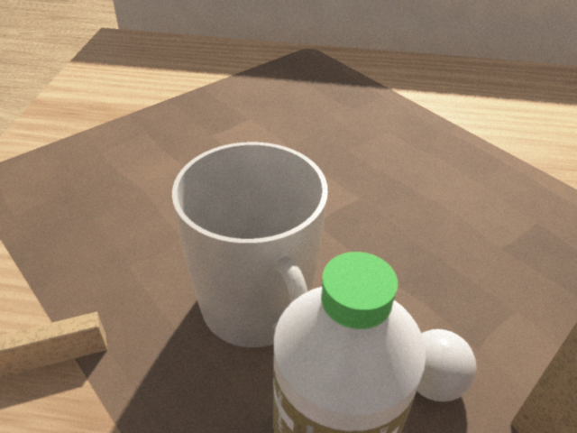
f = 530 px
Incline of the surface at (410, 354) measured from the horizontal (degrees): 54°
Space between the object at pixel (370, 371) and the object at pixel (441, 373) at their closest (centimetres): 2 cm
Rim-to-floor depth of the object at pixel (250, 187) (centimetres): 11 cm
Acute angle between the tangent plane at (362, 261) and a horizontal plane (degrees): 0°
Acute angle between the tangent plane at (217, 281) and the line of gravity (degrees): 3°
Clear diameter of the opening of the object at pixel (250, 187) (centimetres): 9 cm
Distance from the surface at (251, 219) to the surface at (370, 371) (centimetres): 19 cm
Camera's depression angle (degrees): 43°
